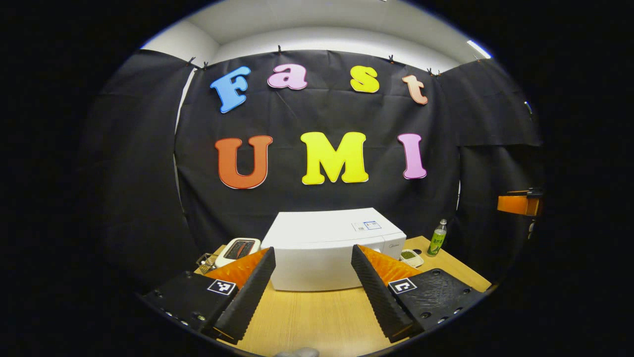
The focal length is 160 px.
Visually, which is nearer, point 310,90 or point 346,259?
point 346,259

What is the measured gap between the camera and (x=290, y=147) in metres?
0.758

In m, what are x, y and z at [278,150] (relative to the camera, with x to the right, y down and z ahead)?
(-0.181, -0.169, 0.749)

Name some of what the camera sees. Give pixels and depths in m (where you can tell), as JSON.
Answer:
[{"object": "green-labelled bottle", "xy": [437, 238], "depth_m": 0.462}, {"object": "white toaster", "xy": [238, 249], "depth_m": 0.433}, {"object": "divided dish", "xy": [410, 256], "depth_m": 0.517}, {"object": "round wooden table", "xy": [317, 317]}, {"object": "white microwave", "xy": [317, 248], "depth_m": 0.346}]

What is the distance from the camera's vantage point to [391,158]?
2.606 feet

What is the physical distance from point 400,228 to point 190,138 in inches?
52.68

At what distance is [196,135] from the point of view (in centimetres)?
64.6

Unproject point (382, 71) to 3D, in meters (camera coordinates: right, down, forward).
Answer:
(0.458, -0.848, 0.756)

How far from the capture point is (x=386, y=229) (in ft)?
1.322

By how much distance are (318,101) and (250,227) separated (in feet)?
2.729

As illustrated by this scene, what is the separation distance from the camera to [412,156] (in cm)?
78.4

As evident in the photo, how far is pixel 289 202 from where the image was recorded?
0.767 m

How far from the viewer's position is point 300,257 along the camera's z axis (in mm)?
349

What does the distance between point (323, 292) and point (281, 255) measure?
23.8 cm

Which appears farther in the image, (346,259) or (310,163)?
(310,163)

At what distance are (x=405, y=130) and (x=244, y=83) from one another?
3.281 feet

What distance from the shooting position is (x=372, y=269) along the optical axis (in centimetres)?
9.6
